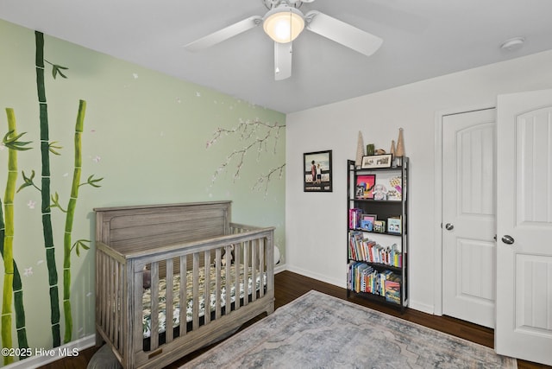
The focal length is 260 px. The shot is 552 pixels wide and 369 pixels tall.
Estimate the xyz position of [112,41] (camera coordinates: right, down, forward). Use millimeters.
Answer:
(-1238, -1078, 1964)

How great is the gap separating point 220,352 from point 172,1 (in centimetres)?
238

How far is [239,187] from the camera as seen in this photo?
3.24 metres

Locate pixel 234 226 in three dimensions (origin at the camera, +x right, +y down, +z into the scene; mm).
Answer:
(-473, 477, 2930)

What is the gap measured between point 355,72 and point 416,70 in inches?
21.5

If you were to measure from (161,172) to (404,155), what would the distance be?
8.12 ft

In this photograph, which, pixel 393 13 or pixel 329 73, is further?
pixel 329 73

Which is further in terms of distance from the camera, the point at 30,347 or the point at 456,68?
the point at 456,68

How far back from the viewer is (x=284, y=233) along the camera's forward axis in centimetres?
388

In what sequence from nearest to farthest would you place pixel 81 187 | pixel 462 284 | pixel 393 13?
pixel 393 13, pixel 81 187, pixel 462 284

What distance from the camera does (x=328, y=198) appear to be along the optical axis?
343cm

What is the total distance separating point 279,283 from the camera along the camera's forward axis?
11.1 feet

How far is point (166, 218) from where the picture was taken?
246 cm

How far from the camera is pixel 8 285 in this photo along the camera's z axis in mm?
1744

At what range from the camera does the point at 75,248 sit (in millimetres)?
2012

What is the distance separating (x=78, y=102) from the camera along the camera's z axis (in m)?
2.03

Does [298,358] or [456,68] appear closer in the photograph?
[298,358]

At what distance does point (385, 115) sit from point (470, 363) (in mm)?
2299

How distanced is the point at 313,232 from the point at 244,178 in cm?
121

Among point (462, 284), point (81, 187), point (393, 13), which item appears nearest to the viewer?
point (393, 13)

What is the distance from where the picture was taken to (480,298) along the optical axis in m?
2.34

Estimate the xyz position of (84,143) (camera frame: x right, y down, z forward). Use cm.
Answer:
(-152, -33, 205)

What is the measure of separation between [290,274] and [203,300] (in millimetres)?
1877
